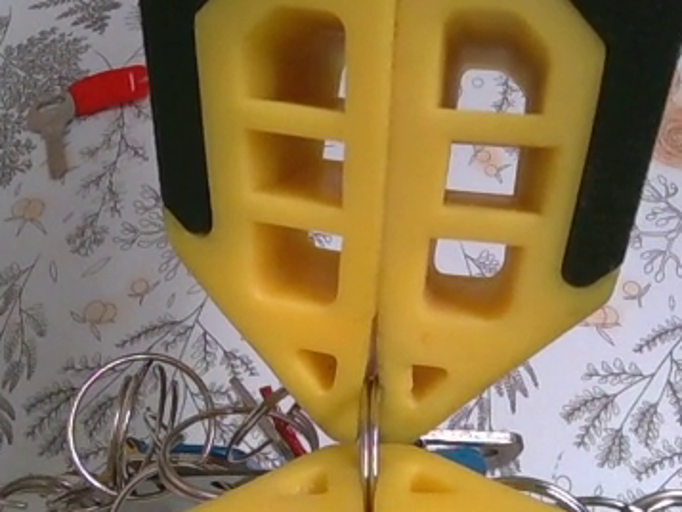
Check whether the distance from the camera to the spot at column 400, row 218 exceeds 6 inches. no
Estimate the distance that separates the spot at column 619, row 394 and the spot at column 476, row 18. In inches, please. roughly 9.3 inches
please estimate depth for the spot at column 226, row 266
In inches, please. roughly 3.4 inches
